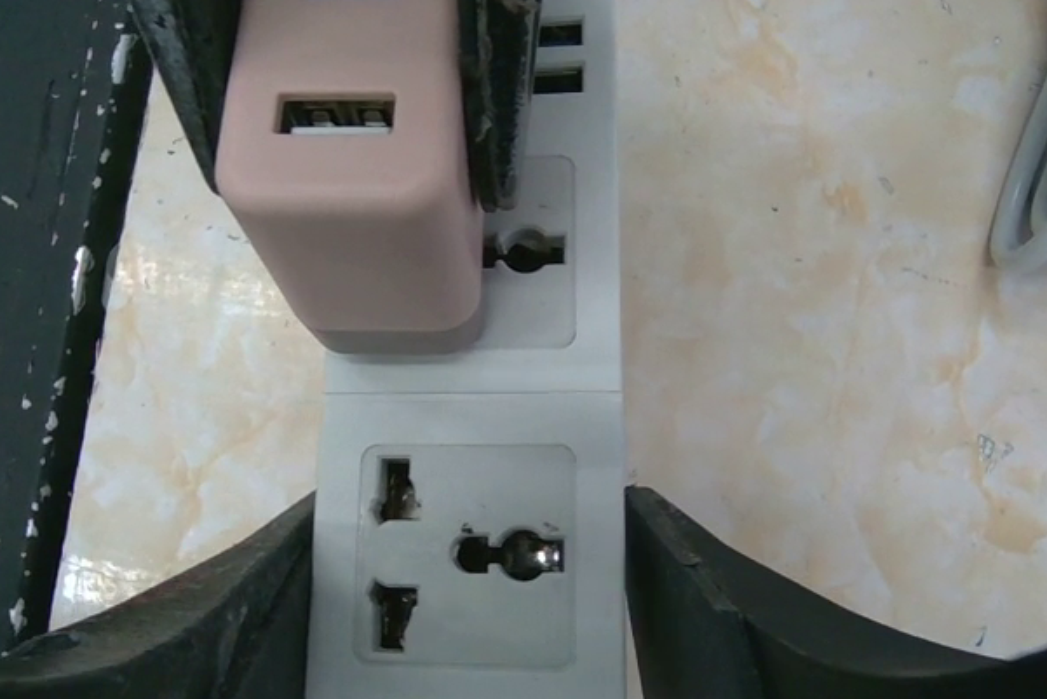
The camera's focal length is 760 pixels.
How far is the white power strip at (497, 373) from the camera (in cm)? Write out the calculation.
True size ~ 4.6 cm
Opposite edges: (328, 373), (621, 373)
Size in the image = 621 - 328 = 293 px
Distance from the camera = focal length * true size / size in the image = 760 * 4.6 / 293 = 11.9 cm
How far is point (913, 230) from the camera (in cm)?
23.0
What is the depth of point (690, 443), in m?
0.223
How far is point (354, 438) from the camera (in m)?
0.118
